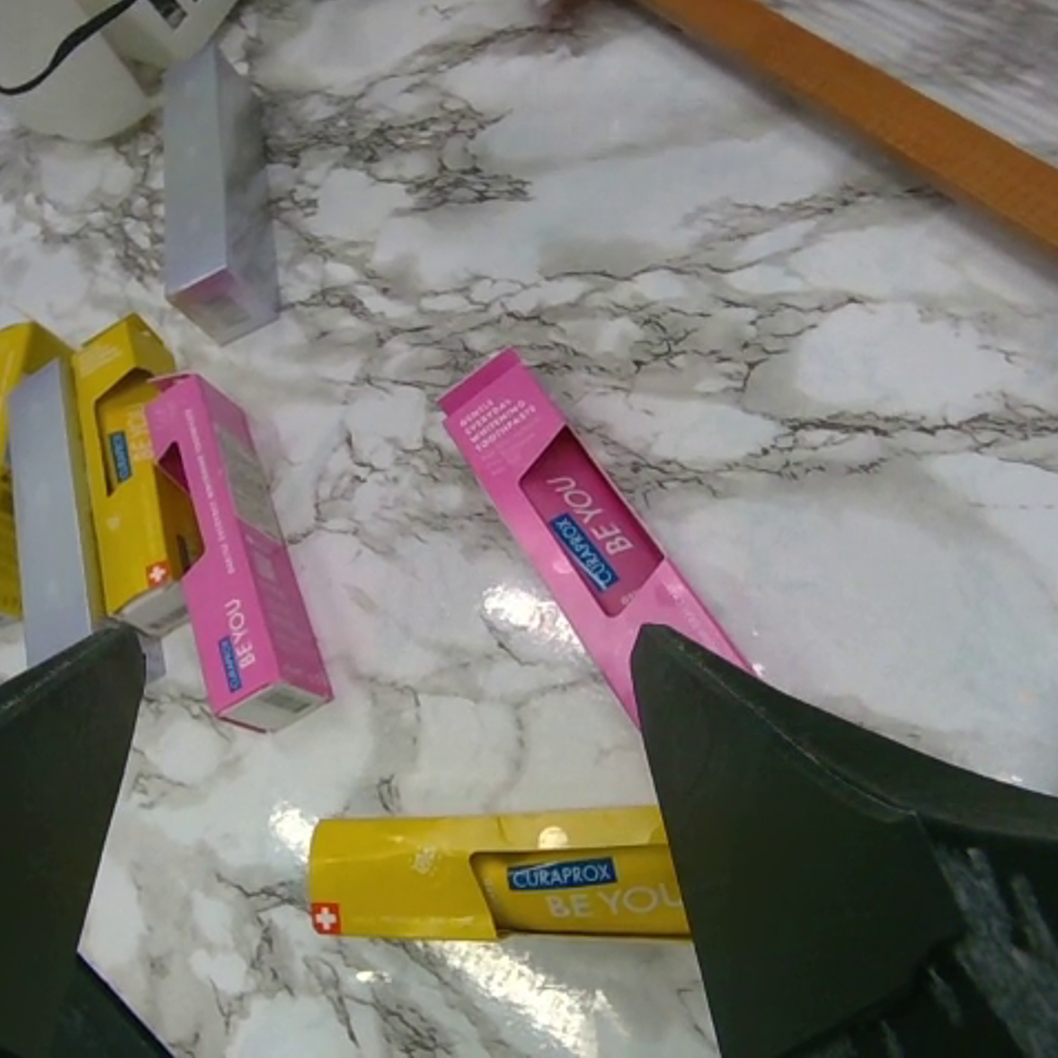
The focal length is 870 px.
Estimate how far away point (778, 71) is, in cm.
32.3
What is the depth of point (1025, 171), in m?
0.267
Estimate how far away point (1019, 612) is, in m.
0.249
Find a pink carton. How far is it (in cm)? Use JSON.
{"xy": [589, 527], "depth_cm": 29.0}
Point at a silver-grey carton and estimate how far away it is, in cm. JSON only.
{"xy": [58, 516], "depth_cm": 38.8}
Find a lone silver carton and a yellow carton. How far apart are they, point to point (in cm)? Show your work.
Lone silver carton: pixel (218, 195), depth ≈ 42.2 cm
Yellow carton: pixel (501, 875), depth ≈ 25.6 cm
Difference across the image ≈ 29.2 cm
Depth difference = 42.2 − 25.6 = 16.6 cm
Straight-line distance = √(difference across the image² + depth difference²) = √(29.2² + 16.6²) = 33.6 cm
